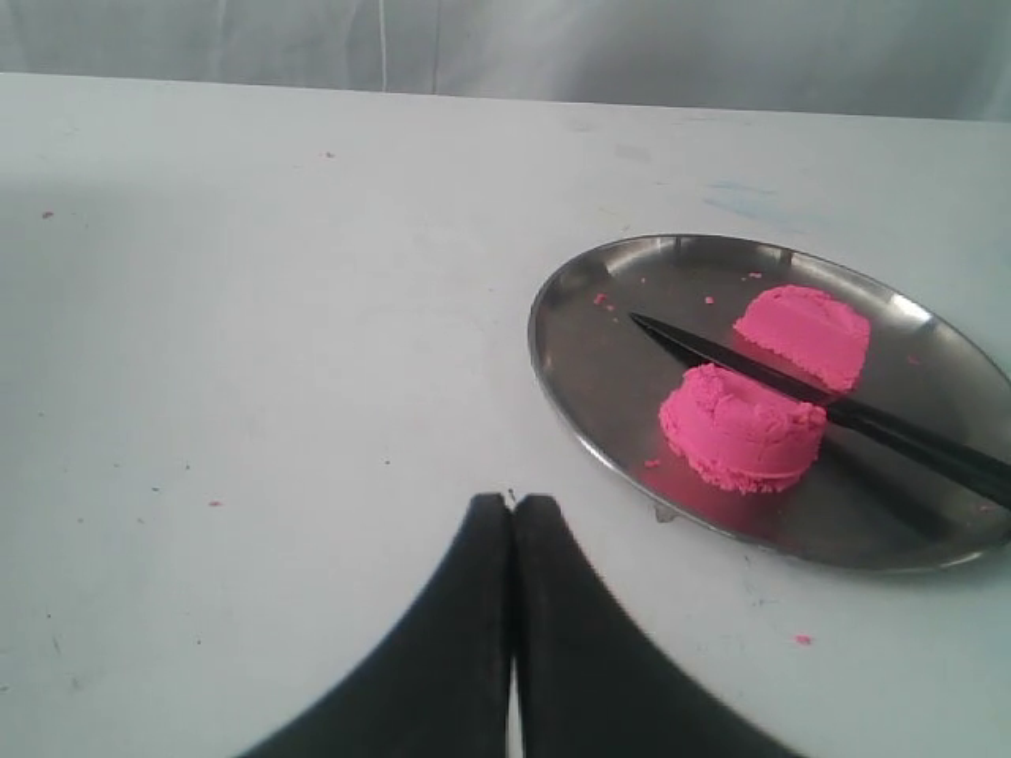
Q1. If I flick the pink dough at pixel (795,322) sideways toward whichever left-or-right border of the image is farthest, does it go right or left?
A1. left

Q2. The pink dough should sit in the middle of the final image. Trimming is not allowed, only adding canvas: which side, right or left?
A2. right

